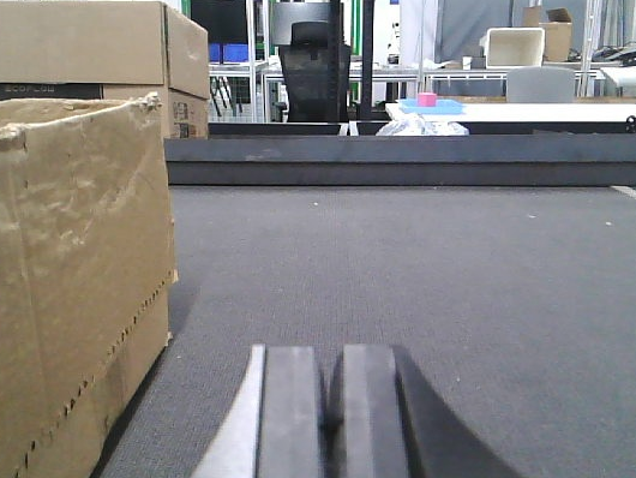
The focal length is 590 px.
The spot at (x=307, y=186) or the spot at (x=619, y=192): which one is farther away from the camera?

spot at (x=307, y=186)

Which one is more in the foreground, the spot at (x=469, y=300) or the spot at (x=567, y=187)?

spot at (x=469, y=300)

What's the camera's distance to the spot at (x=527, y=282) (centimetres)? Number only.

59.2

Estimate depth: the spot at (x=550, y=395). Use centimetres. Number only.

40.4

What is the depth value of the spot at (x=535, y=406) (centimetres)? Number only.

39.3

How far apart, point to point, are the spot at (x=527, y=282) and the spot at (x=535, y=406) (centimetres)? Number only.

22.0

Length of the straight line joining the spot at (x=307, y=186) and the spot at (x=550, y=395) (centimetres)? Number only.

64.8

